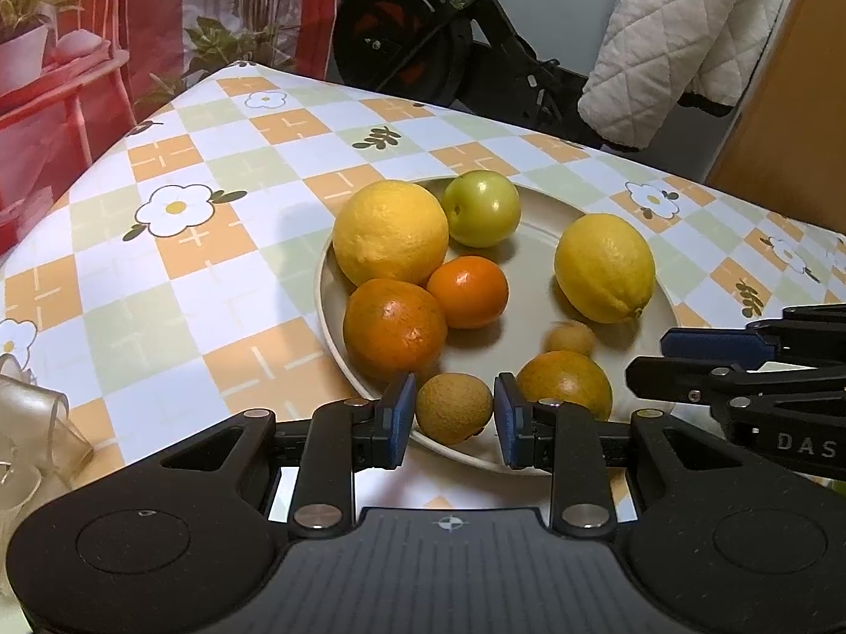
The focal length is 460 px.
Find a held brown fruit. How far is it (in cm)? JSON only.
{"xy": [454, 408], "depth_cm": 15.2}
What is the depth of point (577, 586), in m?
0.044
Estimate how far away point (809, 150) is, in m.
0.502
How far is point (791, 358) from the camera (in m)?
0.164
